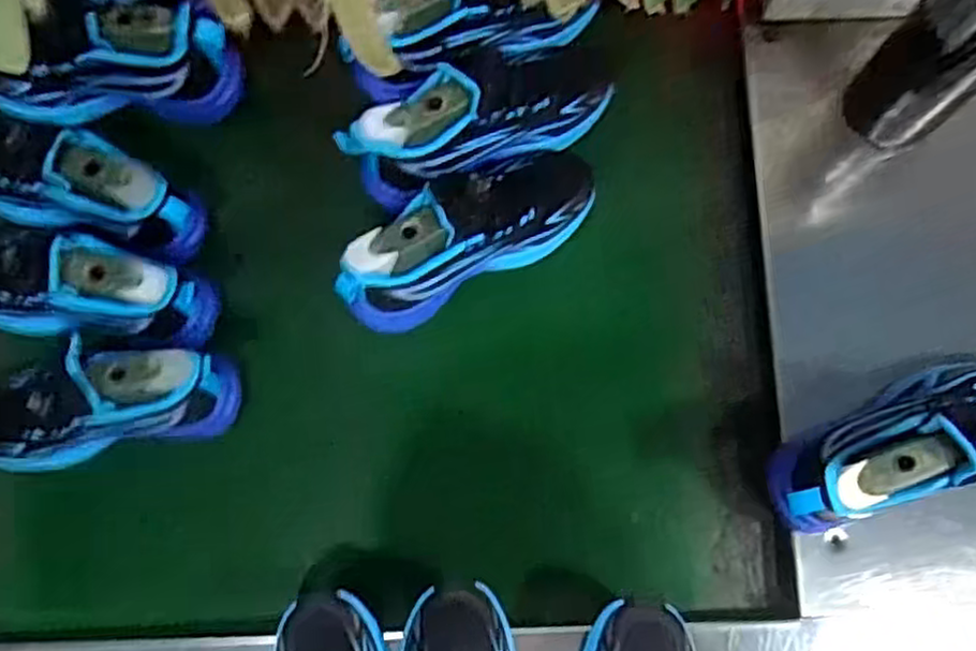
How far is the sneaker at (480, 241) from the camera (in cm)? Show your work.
Edges: (342, 300), (591, 167)
Real size across the view ~ 23.7 cm
Apparent size = sqrt((591 - 342)**2 + (300 - 167)**2) = 282 px
Focal length ~ 770 px
Distance from the camera = focal length * real size / apparent size = 770 * 23.7 / 282 = 64.7 cm
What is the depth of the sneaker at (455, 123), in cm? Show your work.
Edges: (350, 155), (603, 64)
Real size across the view ~ 22.5 cm
Apparent size = sqrt((603 - 350)**2 + (155 - 64)**2) = 269 px
Distance from the camera = focal length * real size / apparent size = 770 * 22.5 / 269 = 64.4 cm
